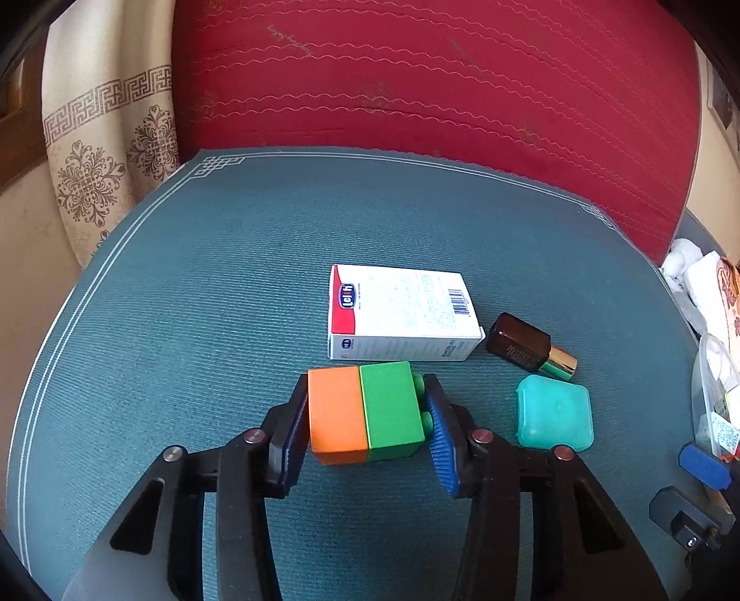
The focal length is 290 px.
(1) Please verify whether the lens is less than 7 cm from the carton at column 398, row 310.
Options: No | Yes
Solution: No
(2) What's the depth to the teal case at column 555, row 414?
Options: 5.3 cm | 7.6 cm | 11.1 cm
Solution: 11.1 cm
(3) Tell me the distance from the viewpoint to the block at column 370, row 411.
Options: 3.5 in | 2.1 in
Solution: 3.5 in
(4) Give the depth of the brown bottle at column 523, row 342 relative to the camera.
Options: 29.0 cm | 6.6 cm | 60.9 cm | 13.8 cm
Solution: 13.8 cm
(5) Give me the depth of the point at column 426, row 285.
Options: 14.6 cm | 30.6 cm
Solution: 14.6 cm
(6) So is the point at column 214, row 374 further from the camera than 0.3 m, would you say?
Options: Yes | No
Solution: No
